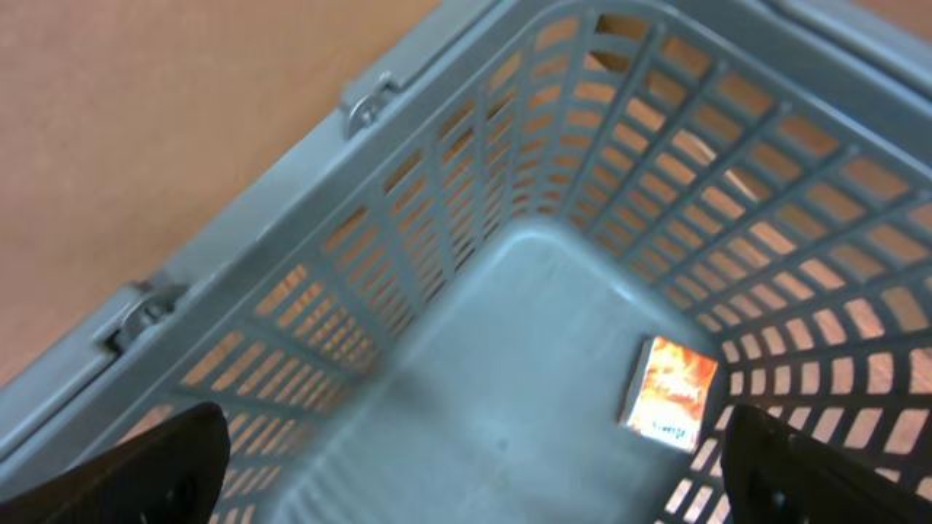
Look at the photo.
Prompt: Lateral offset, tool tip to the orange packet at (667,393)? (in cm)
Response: right 15.5

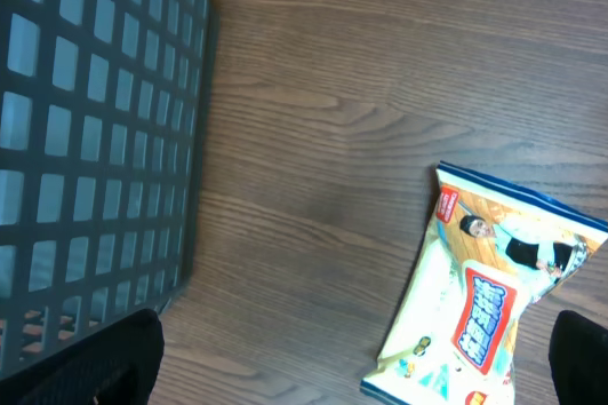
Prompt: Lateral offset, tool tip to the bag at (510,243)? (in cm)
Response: right 12.7

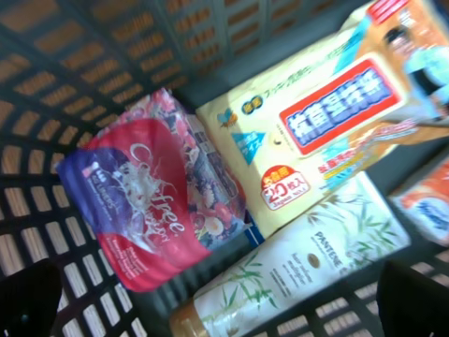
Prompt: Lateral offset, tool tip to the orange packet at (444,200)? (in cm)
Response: right 18.6

